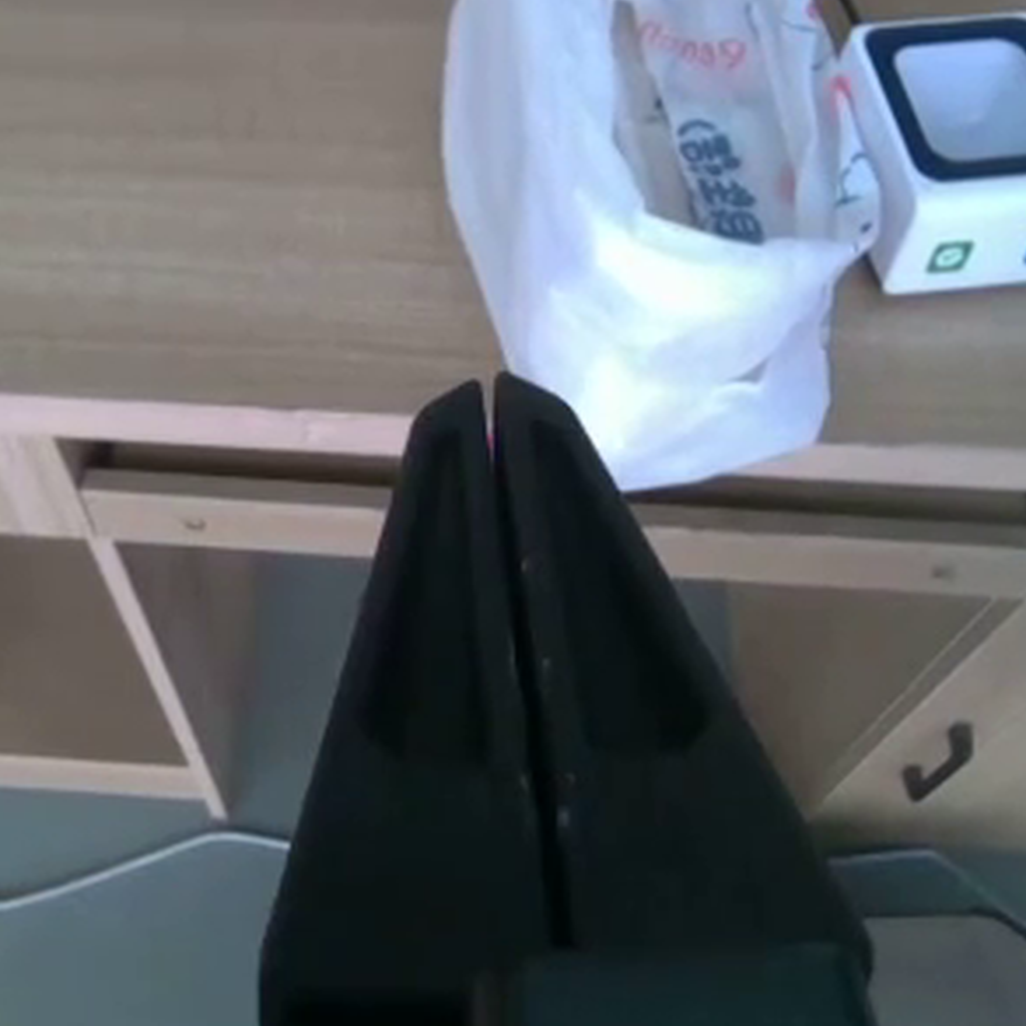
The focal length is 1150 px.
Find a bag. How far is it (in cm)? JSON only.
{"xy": [621, 323], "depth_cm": 37.5}
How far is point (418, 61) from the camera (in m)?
0.598
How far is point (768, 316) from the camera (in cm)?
39.8
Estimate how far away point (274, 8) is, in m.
0.624
